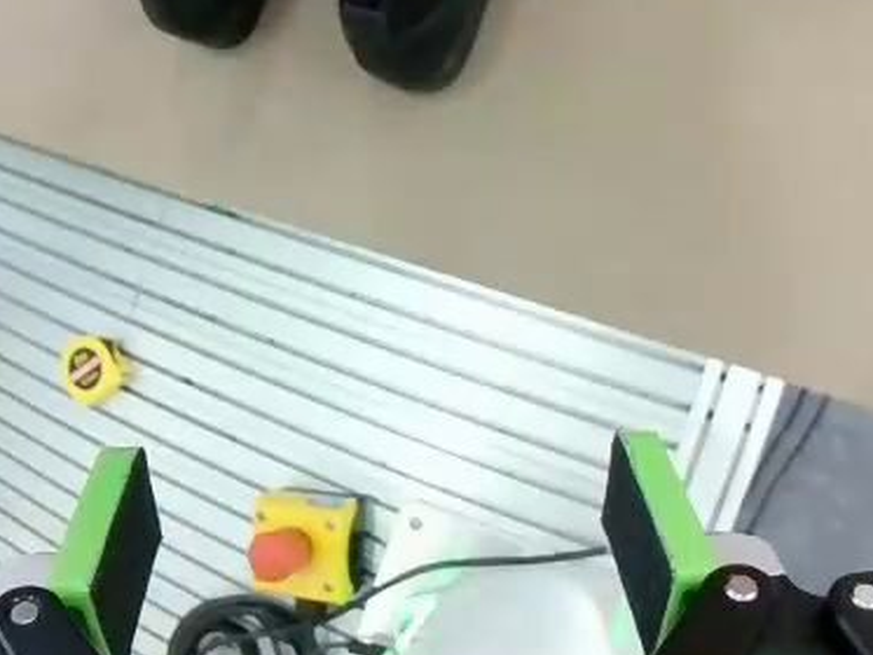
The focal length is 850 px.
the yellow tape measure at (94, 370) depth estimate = 28.4 inches.
